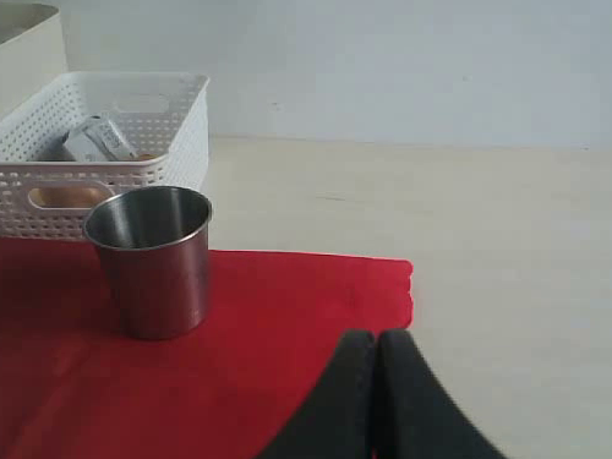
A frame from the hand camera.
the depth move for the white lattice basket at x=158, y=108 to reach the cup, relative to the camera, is closer
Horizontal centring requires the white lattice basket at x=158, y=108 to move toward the right.
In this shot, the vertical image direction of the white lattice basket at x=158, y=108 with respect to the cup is up.
